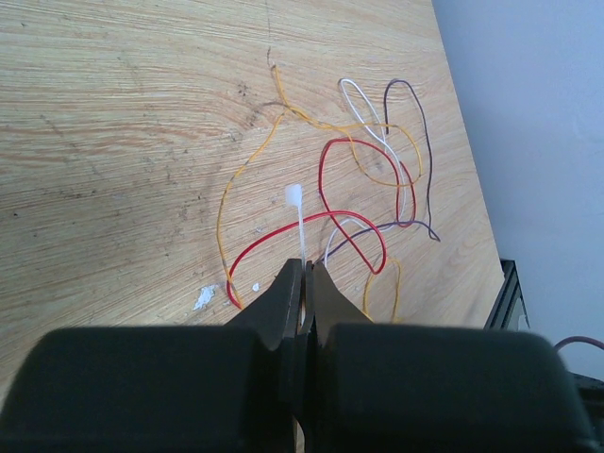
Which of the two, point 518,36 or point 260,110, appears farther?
point 518,36

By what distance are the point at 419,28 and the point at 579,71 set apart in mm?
250

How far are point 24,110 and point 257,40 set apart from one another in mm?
157

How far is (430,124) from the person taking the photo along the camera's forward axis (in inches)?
18.58

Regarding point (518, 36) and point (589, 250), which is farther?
point (589, 250)

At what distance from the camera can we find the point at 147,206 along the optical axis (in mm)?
179

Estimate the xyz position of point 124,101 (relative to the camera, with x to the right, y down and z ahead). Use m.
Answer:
(-0.086, -0.061, 0.177)

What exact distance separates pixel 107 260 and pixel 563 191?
67.1 centimetres

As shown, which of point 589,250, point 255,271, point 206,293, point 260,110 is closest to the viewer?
point 206,293

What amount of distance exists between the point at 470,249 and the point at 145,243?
1.514ft

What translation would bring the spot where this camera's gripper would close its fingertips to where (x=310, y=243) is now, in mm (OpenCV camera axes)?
(13, -7, 116)

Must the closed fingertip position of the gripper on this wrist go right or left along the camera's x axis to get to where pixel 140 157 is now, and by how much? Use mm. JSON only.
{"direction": "left", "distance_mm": 73}

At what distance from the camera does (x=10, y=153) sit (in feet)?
0.46

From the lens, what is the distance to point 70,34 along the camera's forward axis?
16.3cm

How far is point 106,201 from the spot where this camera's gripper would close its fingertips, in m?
0.09

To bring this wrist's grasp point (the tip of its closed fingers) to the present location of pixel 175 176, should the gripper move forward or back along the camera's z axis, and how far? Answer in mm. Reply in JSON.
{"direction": "forward", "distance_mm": 43}

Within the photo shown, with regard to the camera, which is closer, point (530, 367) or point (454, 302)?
point (530, 367)

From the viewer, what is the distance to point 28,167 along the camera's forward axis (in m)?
0.14

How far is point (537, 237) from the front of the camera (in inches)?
25.14

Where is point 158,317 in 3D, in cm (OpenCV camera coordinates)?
(-6.8, 4.3, 17.5)

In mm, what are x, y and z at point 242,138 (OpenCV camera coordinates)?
(-37, -56, 230)

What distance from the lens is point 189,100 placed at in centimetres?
20.5

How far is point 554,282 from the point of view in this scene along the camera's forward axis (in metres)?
0.65

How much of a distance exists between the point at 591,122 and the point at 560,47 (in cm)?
11.9

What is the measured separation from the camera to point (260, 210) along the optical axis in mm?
234

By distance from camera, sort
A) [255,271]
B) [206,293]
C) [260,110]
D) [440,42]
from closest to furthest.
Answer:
[206,293]
[255,271]
[260,110]
[440,42]

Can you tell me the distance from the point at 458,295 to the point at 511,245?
11.31 inches
